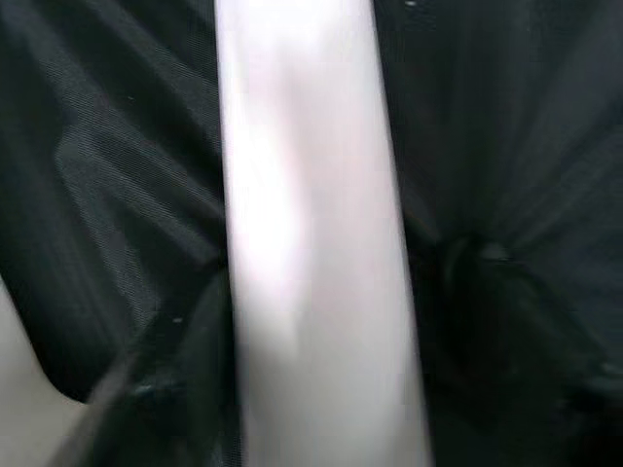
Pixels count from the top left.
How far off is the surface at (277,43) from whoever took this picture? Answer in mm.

approx. 77 millimeters

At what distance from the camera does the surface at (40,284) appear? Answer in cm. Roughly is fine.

approx. 10 centimeters

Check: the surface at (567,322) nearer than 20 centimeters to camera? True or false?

true

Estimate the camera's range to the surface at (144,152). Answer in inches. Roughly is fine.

approx. 4 inches

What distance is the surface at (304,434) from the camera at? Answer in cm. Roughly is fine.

approx. 7 centimeters

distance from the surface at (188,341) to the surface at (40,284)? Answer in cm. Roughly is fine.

approx. 6 centimeters

